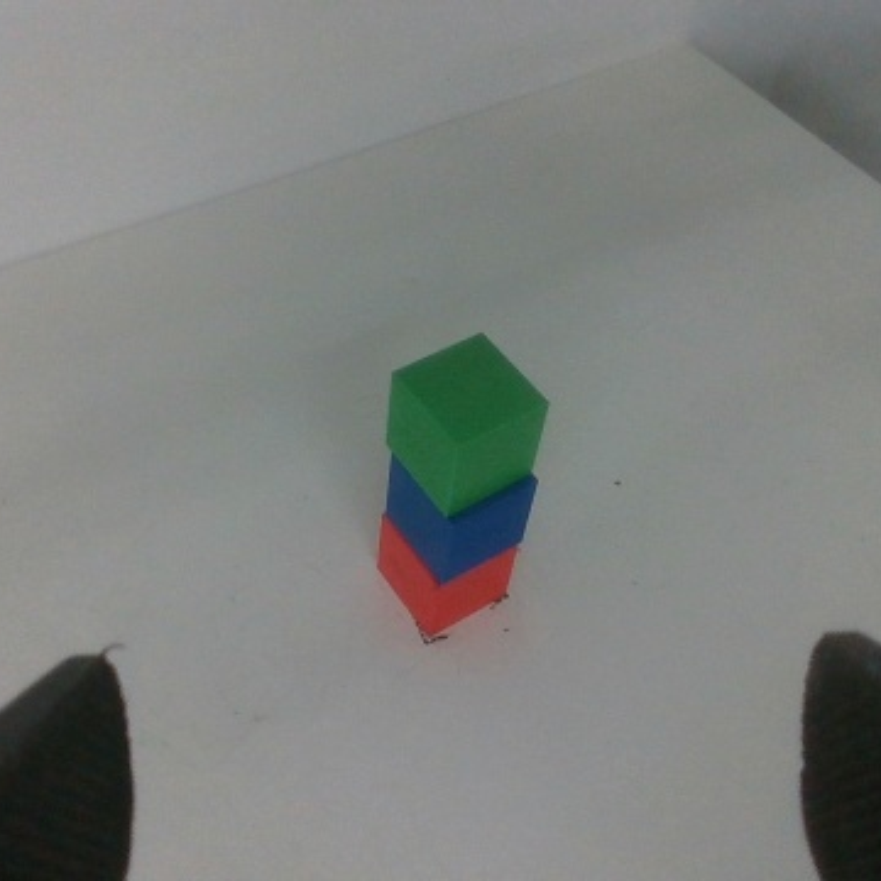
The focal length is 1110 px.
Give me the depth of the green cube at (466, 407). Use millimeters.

Close to 463mm.

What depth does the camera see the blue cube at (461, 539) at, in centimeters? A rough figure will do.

Estimated at 51cm.

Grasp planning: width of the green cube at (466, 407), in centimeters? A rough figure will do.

Probably around 7cm.

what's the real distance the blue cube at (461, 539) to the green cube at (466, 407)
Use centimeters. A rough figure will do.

Approximately 7cm.

